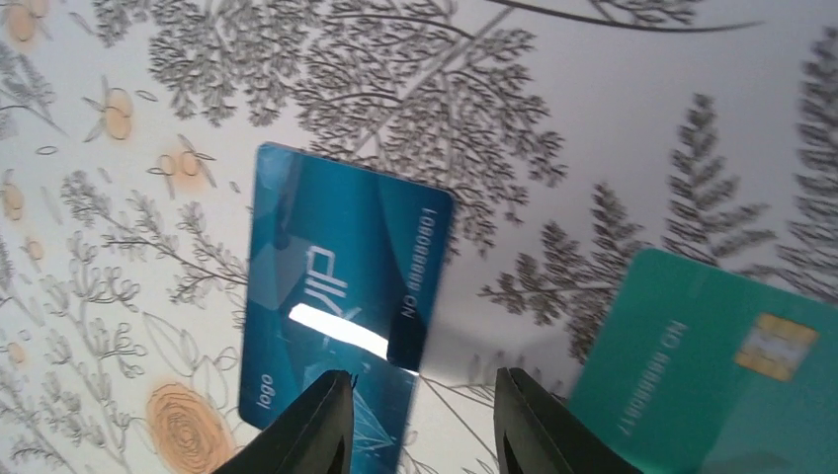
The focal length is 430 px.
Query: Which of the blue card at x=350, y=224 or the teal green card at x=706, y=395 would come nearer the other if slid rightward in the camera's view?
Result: the blue card
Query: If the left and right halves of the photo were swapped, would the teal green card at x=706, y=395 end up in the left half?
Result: yes
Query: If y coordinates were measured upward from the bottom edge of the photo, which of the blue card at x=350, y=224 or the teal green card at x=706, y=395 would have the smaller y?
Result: the teal green card
